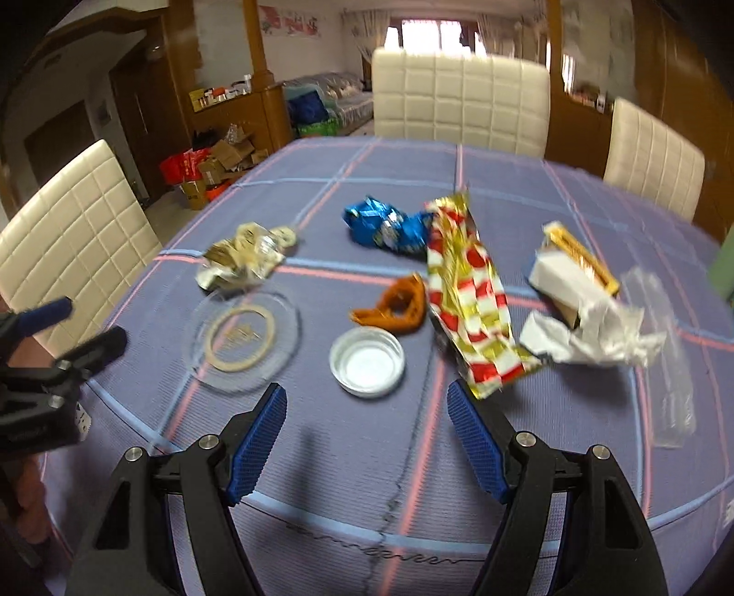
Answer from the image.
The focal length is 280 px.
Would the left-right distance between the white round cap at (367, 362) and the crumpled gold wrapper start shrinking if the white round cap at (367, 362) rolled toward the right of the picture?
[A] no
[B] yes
[A]
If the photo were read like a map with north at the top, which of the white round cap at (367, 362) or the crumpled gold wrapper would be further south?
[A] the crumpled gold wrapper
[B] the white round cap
[B]
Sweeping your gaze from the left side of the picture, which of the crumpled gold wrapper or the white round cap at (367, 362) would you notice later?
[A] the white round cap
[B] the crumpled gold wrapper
[A]
